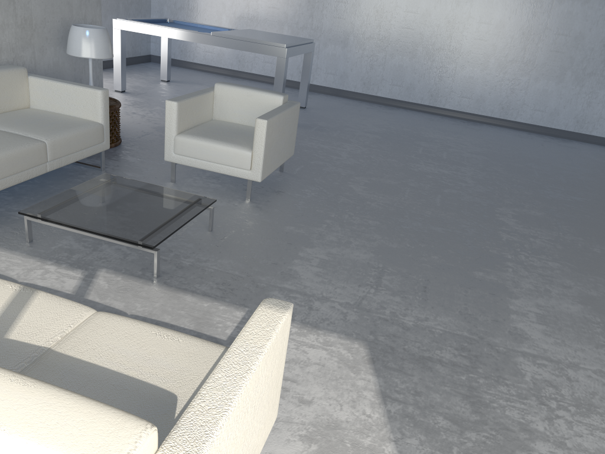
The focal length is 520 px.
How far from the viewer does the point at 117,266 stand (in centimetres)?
269

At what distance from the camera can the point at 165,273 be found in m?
2.68

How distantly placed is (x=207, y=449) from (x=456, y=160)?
4947 mm

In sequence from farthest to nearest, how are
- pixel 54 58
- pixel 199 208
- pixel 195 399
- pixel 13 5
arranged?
pixel 54 58, pixel 13 5, pixel 199 208, pixel 195 399

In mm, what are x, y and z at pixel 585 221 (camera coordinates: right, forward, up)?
(2308, 4268, 46)

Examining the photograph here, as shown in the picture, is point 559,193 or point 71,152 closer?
point 71,152

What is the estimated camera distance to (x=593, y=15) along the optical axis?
263 inches

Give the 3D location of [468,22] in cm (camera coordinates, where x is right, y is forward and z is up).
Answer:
(225, 711, 278)

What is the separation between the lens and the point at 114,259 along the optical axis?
274 cm

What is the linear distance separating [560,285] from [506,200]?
1465mm

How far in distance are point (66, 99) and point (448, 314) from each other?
2.97 m

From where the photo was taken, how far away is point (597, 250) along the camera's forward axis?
3.73 meters

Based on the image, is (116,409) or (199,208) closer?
(116,409)

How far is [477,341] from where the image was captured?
2.49 metres

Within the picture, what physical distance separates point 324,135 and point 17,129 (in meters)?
3.16

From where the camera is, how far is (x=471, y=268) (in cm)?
320

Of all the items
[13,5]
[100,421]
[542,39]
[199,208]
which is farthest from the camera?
[542,39]

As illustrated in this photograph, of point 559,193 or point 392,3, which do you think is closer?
point 559,193

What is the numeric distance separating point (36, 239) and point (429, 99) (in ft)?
20.1

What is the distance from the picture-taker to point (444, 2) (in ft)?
23.3

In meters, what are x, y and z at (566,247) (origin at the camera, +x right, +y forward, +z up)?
(1.87, 3.71, -0.14)

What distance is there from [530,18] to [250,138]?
16.6 ft

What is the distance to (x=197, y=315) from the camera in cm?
239
